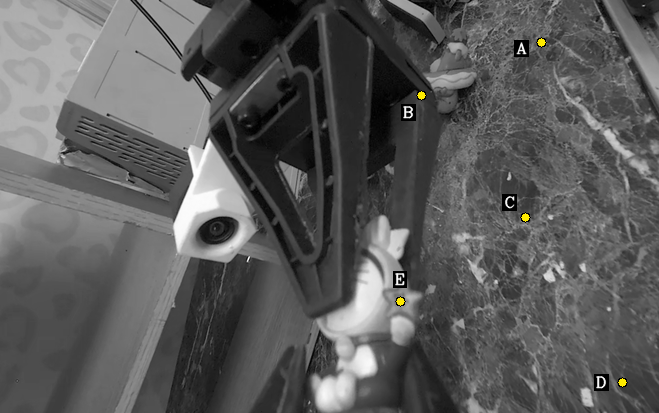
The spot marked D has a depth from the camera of 175 mm.
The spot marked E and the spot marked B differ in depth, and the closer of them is the spot marked E.
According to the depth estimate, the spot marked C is 235 mm from the camera.
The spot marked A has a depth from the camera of 261 mm.
